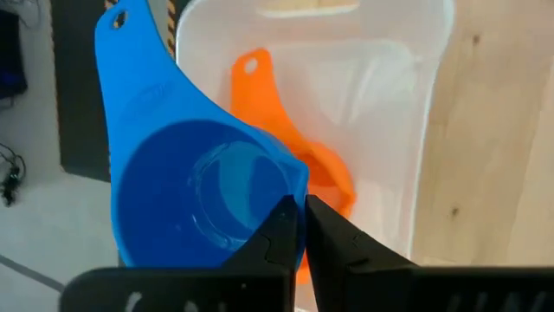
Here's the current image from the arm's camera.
Which is farther out, the blue cup @ [187, 187] or the point at [89, 47]?
=> the point at [89, 47]
Which is farther out, the point at [14, 105] or the basket @ [415, 113]?
=> the point at [14, 105]
Which is farther out, the point at [151, 249] or the point at [255, 62]?
=> the point at [255, 62]
Which is farther out, the point at [351, 35] or the point at [242, 208]?
=> the point at [351, 35]
